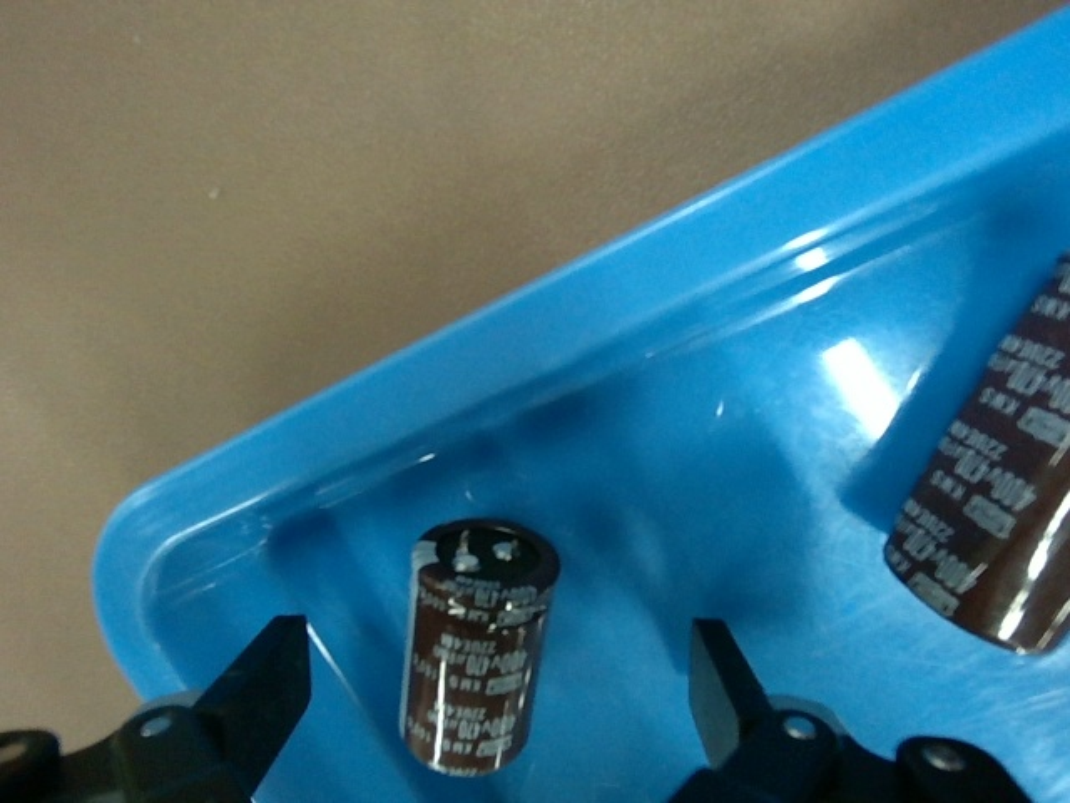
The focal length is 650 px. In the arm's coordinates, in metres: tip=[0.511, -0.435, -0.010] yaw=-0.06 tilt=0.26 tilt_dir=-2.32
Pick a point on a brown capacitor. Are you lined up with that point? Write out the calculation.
Brown capacitor: at (480, 646)
Where the gripper would land: (499, 653)
Error right in the image ~ 0.005 m (as if seen from straight overhead; perspective puts the point's pixel left of the landing spot)
Error up in the image ~ 0.028 m
Image right, in the arm's axes = (cos(yaw), sin(yaw)) = (cos(-0.06), sin(-0.06)) = (0.998, -0.060)
Image up, in the arm's axes = (-sin(yaw), cos(yaw)) = (0.060, 0.998)
Move = error right * image right + error up * image up = 0.005 * (0.998, -0.060) + 0.028 * (0.060, 0.998) = (0.007, 0.028) m
New position = tip + move = (0.511, -0.435) + (0.007, 0.028) = (0.518, -0.407) m
Distance to move = sqrt(0.007**2 + 0.028**2) = 0.029 m
Lined up (within 0.02 m)? 0.029 >= 0.02, so no
